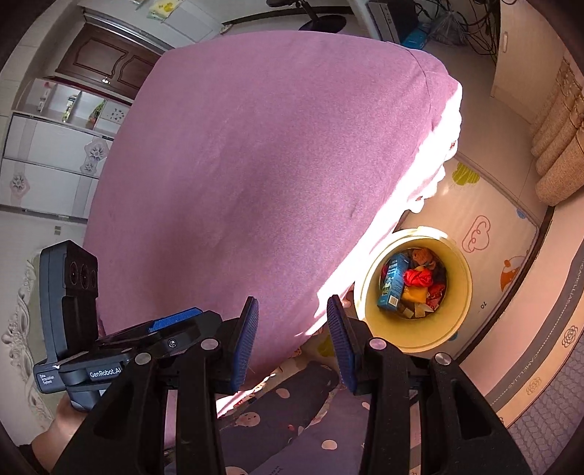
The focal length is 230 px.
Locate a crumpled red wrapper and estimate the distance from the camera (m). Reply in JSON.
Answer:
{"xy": [417, 278], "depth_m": 0.587}

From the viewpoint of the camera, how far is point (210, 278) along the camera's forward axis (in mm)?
394

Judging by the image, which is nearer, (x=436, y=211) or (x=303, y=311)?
(x=303, y=311)

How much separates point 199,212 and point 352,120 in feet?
1.110

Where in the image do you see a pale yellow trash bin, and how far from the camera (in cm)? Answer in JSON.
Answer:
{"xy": [458, 285], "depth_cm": 45.1}

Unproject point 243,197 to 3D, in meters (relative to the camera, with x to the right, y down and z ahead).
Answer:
(-0.080, -0.066, 0.366)

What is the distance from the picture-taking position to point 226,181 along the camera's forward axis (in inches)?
15.77

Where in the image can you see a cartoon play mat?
(494, 232)

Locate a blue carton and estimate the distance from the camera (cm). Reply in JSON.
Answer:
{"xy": [394, 288], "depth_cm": 62.1}

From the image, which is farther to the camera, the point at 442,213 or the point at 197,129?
the point at 442,213

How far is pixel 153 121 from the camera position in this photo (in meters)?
0.727

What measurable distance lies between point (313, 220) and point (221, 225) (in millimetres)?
179

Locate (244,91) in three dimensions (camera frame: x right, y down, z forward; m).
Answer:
(-0.104, -0.326, 0.419)

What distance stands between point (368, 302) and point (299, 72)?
1.834 feet

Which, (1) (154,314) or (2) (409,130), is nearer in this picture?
(2) (409,130)

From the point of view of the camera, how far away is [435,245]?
1.805 ft

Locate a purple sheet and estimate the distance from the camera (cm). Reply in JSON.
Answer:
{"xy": [256, 164], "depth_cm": 36.0}

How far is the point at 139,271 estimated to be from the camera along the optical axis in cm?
60.2

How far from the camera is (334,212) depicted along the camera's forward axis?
0.978ft

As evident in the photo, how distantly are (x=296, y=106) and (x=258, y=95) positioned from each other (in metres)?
0.119

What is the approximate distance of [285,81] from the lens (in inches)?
14.19

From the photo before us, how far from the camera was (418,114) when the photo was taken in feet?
0.827
